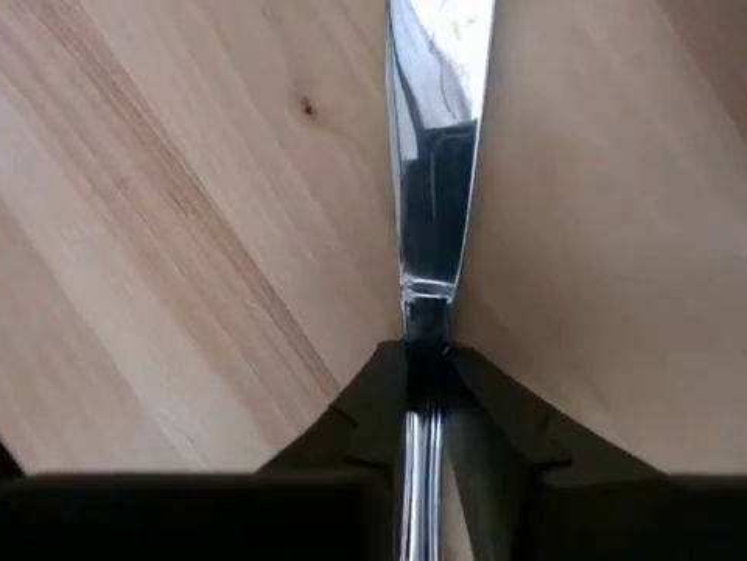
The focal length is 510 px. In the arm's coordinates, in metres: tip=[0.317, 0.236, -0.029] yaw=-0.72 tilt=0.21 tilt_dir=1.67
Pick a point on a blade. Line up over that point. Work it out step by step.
Blade: pixel (422, 318)
Spot straight below the gripper: (430, 366)
Error right in the picture ≈ 0.000 m
Error up in the picture ≈ 0.018 m
Picture right, in the arm's axes = (cos(yaw), sin(yaw)) = (cos(-0.72), sin(-0.72)) = (0.752, -0.659)
Picture up, in the arm's axes = (-sin(yaw), cos(yaw)) = (0.659, 0.752)
Move = error right · picture right + error up · picture up = 0.000 · (0.752, -0.659) + 0.018 · (0.659, 0.752) = (0.012, 0.014) m
New position = tip + move = (0.317, 0.236) + (0.012, 0.014) = (0.329, 0.250) m
Length of the move = √(0.012² + 0.014²) = 0.018 m
Lined up before the move (within 0.02 m)? 0.018 < 0.02, so yes
